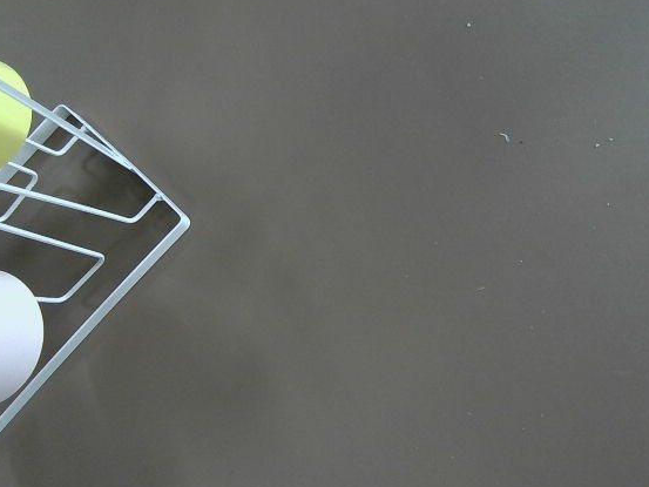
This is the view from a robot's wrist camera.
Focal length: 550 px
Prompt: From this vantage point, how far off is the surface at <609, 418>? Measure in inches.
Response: ~13.3 in.

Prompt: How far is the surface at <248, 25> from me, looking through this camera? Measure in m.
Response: ~0.418 m.

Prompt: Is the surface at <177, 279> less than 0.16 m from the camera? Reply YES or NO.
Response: NO.

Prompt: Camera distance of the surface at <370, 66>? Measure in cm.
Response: ~39.9 cm.

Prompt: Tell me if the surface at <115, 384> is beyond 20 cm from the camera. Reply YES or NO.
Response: YES.

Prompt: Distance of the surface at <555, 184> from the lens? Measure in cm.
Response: ~36.7 cm.

